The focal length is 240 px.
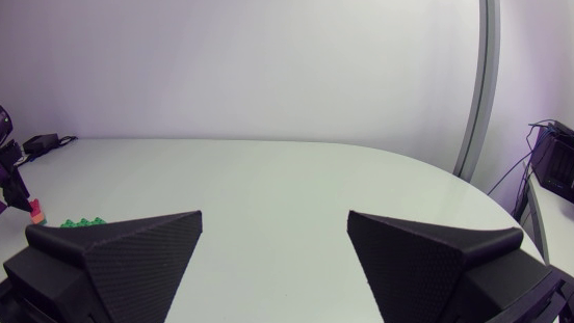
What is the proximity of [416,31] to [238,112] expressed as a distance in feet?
2.163

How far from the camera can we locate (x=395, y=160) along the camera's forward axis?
26.46 inches

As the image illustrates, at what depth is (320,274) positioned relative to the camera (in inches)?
12.65

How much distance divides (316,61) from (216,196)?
19.16 inches

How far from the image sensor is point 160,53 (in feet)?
2.135

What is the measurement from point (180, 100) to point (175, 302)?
25.94 inches

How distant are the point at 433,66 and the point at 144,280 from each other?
89.1cm

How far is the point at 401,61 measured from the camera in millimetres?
660

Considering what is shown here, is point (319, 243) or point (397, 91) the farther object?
point (397, 91)

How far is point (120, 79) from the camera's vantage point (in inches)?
26.93

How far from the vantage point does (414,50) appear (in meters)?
0.637

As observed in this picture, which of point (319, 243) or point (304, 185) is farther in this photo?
point (304, 185)

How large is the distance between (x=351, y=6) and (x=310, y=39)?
0.173 meters

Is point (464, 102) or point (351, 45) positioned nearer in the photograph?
point (351, 45)

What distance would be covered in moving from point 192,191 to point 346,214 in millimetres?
334

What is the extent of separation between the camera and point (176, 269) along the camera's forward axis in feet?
0.266

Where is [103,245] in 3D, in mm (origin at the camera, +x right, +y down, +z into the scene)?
(-45, 21, 43)

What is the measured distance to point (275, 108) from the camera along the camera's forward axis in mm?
749

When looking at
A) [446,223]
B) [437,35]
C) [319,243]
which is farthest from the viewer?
[437,35]

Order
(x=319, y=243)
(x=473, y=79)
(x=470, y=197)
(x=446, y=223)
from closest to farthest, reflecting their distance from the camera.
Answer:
(x=319, y=243)
(x=446, y=223)
(x=470, y=197)
(x=473, y=79)

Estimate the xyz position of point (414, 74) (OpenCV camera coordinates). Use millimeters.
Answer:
(432, -290, 677)

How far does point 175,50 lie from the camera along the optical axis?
649mm

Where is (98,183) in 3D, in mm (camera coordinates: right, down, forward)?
(-513, 63, 494)
